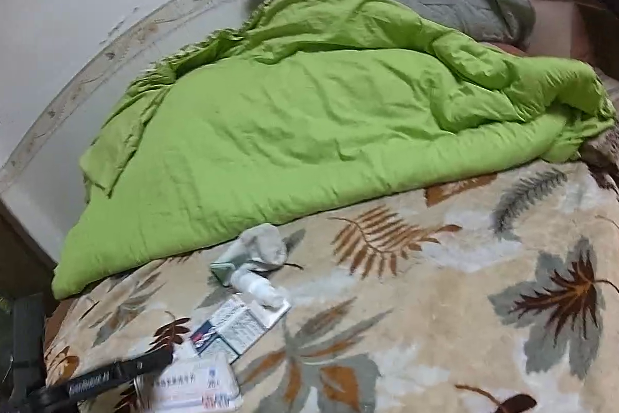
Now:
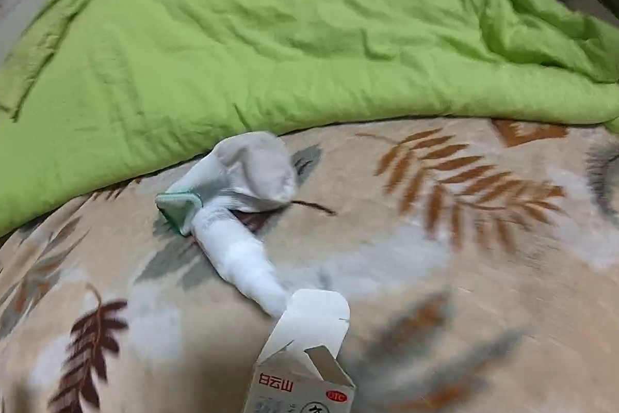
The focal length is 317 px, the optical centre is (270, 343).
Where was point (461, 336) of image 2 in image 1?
[353, 318]
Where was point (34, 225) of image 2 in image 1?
[124, 275]
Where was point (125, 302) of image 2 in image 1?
[189, 318]
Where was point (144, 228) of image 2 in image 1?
[202, 280]
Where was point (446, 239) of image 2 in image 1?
[359, 273]
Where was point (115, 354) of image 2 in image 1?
[180, 344]
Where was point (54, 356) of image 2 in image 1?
[142, 347]
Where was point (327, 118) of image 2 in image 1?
[311, 209]
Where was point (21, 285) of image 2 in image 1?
[116, 312]
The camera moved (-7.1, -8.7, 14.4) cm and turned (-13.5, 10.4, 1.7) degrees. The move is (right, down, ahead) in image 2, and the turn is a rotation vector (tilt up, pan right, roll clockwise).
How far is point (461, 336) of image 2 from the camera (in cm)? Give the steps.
Same point in image 1: (353, 318)
Lens distortion: too large to triangulate
Depth ~ 13.4 cm
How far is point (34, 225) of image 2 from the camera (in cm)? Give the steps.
Same point in image 1: (124, 275)
Lens distortion: too large to triangulate
Depth ~ 33.9 cm
